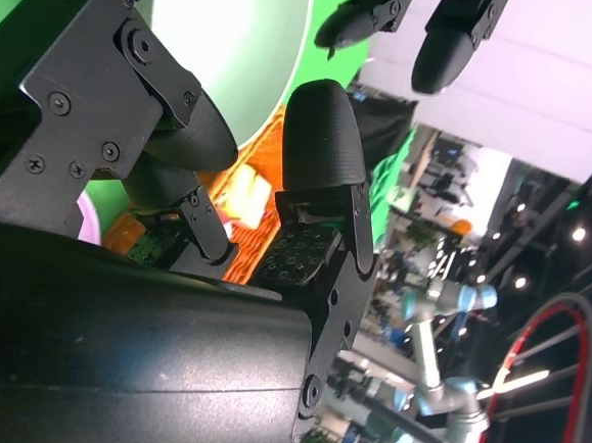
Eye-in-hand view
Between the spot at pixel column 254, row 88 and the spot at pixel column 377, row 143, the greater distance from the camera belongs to the spot at pixel column 377, row 143.
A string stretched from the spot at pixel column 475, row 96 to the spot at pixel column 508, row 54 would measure 0.31 meters.
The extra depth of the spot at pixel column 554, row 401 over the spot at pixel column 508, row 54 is 1.88 meters.
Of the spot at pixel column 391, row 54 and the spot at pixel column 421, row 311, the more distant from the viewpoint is the spot at pixel column 391, row 54.
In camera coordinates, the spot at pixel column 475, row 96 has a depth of 2.41 meters.
